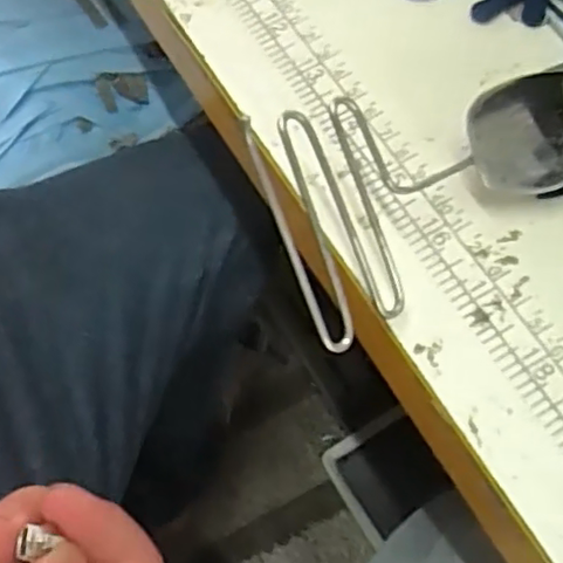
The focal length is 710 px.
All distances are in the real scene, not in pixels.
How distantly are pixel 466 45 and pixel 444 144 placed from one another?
0.04 m

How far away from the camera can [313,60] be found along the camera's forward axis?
27.0cm

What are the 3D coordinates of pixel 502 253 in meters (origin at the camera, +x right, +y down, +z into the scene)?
(0.073, -0.010, 0.245)

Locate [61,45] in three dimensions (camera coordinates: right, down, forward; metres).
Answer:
(-0.174, -0.188, 0.535)

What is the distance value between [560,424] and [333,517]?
72.0cm

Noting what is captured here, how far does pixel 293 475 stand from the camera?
2.964 feet

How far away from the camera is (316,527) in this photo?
89.8cm

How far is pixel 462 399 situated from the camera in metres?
0.23

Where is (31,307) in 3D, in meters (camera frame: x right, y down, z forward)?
(-0.149, 0.015, 0.410)

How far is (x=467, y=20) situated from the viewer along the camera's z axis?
0.28 metres

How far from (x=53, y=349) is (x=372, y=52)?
9.90 inches

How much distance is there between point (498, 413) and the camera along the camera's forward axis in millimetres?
227

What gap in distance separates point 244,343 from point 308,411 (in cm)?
11.8

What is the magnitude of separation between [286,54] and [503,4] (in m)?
0.09

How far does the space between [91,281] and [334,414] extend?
0.55m

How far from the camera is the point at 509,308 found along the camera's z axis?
23.8 centimetres

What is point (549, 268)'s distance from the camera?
24.3 cm

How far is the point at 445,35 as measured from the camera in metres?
0.27
